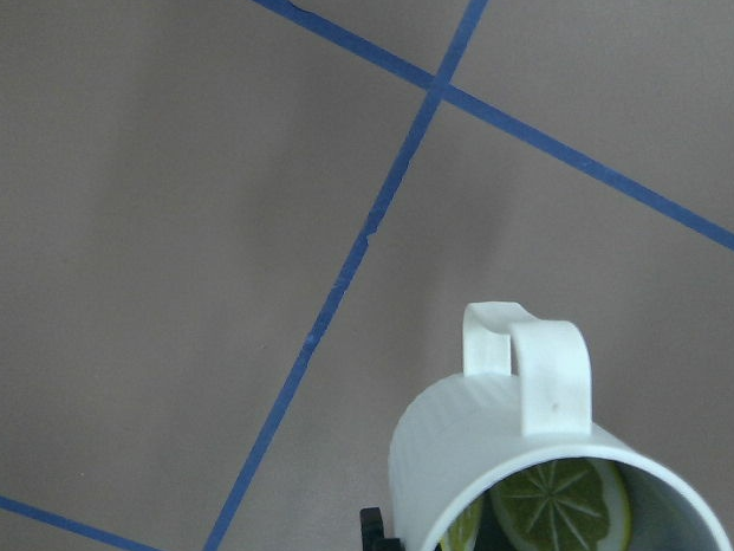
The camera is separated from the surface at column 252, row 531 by 41.5 centimetres.
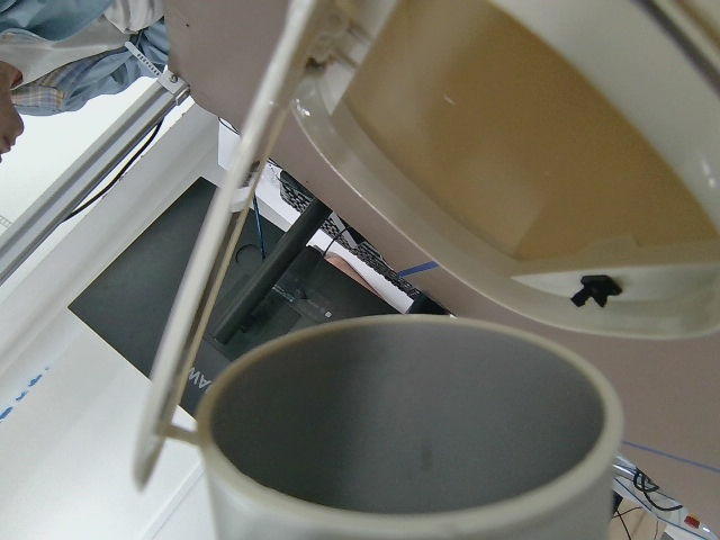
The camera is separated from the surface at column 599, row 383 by 13.0 centimetres.
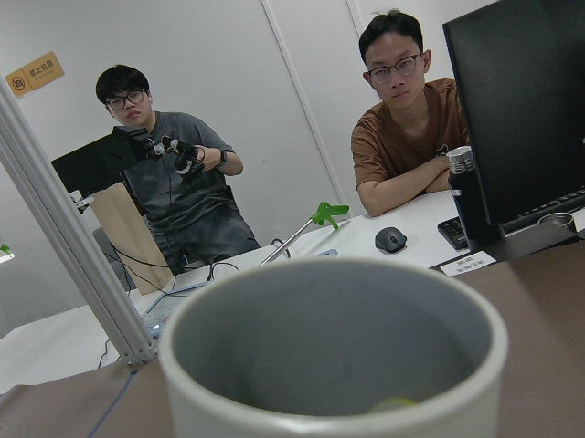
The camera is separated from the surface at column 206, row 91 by 249.6 centimetres.
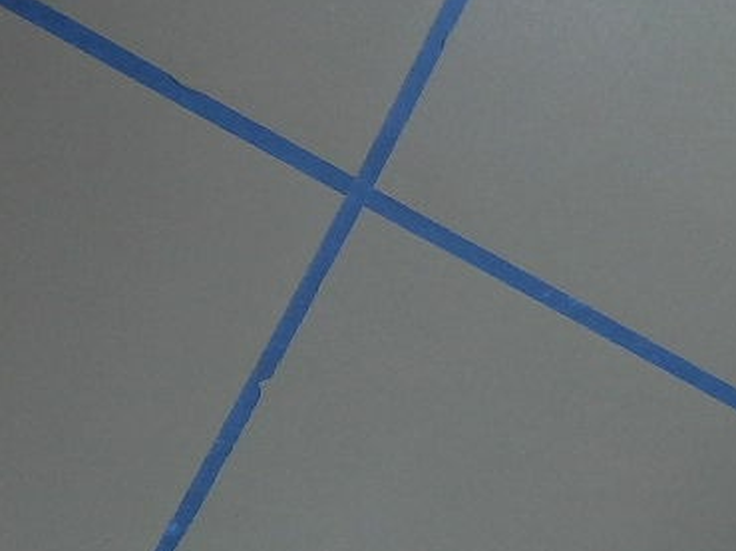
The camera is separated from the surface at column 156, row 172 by 41.7 centimetres.
